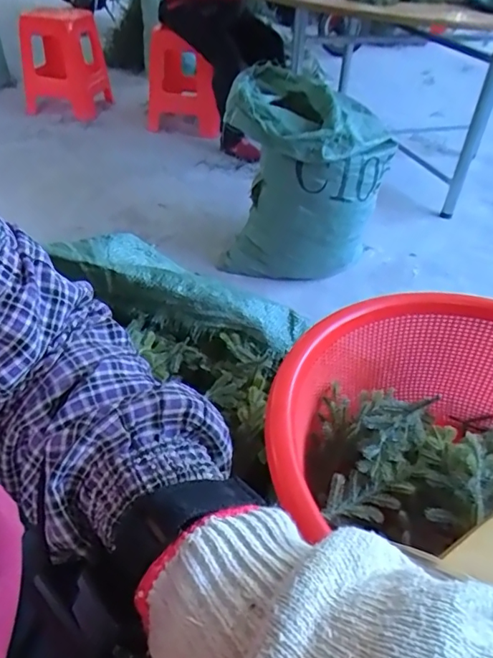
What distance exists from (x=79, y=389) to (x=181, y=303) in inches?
17.20

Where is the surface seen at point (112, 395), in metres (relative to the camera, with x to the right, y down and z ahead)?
(-0.071, 0.035, 0.268)

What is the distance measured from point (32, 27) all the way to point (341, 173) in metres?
1.92

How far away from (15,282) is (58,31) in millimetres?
2602

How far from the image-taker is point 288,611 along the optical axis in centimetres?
15.5

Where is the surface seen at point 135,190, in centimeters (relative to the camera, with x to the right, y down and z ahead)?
(-45.2, -56.6, 206.5)

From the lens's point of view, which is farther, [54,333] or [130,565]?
[54,333]

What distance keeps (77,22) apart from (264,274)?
1.68 meters

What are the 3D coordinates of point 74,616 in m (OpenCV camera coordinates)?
(-0.068, 0.114, 0.200)

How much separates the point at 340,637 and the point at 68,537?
0.13 m

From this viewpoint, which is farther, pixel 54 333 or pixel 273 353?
pixel 273 353

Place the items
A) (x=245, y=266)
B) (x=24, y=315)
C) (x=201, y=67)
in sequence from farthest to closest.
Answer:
(x=201, y=67) → (x=245, y=266) → (x=24, y=315)

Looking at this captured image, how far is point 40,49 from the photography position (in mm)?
2325

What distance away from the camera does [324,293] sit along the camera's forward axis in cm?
158.1

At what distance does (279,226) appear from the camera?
1452mm

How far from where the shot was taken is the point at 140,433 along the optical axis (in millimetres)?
239

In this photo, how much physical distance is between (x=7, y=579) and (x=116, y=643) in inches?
7.66

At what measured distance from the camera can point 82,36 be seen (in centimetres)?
235.5

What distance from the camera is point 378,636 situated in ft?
0.48

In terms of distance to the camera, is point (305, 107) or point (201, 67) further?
point (201, 67)

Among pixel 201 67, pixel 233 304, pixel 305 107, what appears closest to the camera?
pixel 233 304

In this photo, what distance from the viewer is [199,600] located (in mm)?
174

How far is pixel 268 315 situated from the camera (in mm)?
726
